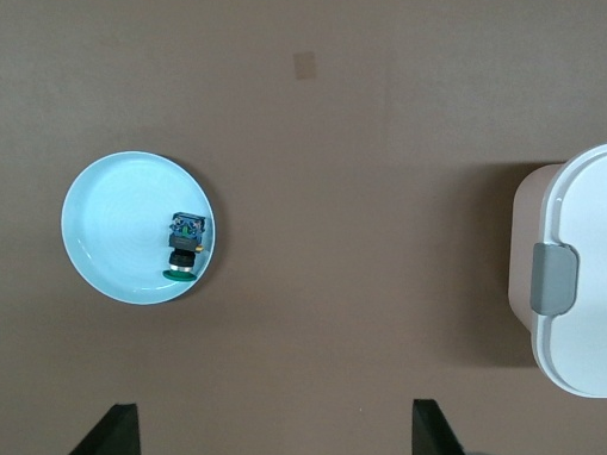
Please tell me the depth of the surface at (577, 432) as seen from the camera. (in metres)
Roughly 0.589 m.
Looking at this photo, what's the depth of the surface at (33, 279), in metres?
Maybe 0.583 m.
need distance the surface at (125, 179) to the surface at (33, 279)
(in metres)
They're about 0.180 m apart.
What distance is the surface at (125, 179) from the camera at, in metres?
0.555 m, roughly.
Work out how far the surface at (538, 403) is from the camera's viewpoint. (in metres)
Close to 0.584 m.
